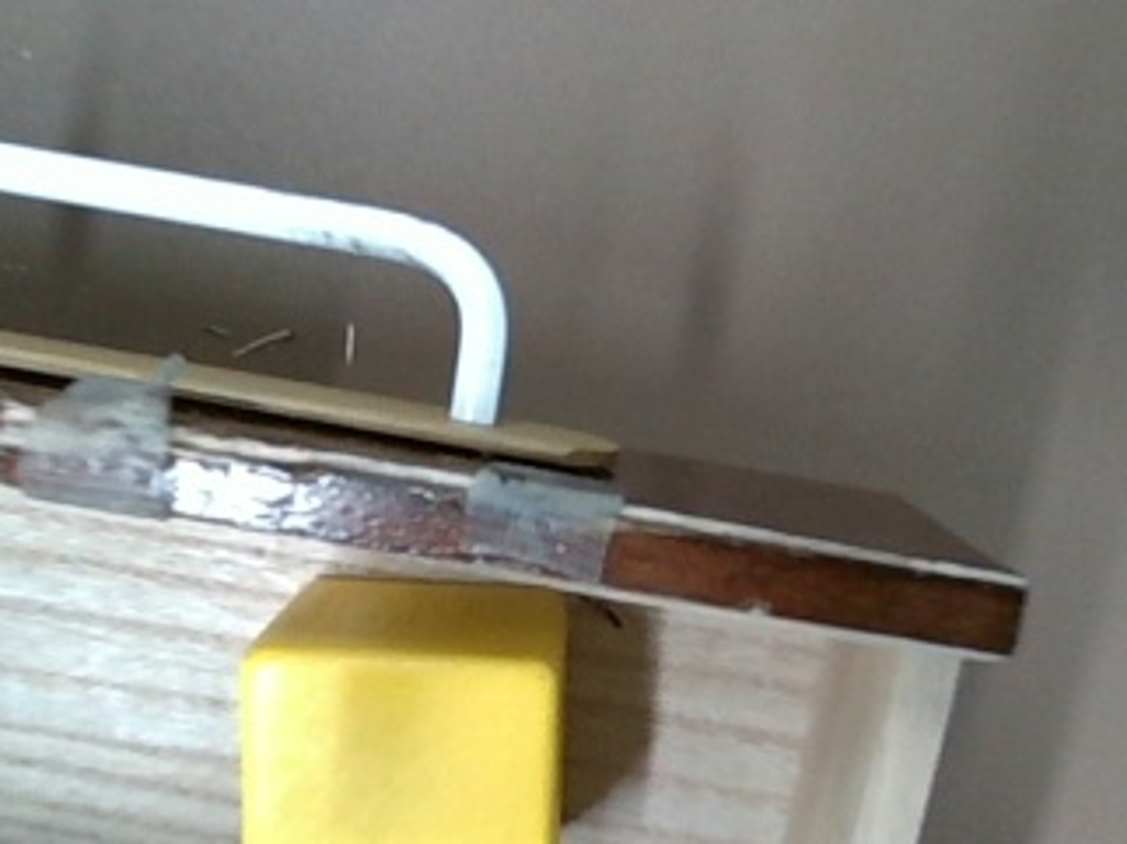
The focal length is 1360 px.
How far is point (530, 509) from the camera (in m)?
0.181
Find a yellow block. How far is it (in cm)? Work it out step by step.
Location: (404, 761)
Endpoints: (240, 758), (562, 774)
Span in pixels = √((562 − 240)² + (774 − 758)²) = 322 px
Real span ≈ 5.1 cm
Depth = focal length × real span / span in pixels = 1360 × 5.1 / 322 = 21.5 cm
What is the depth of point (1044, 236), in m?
0.348
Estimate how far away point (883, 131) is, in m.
0.344
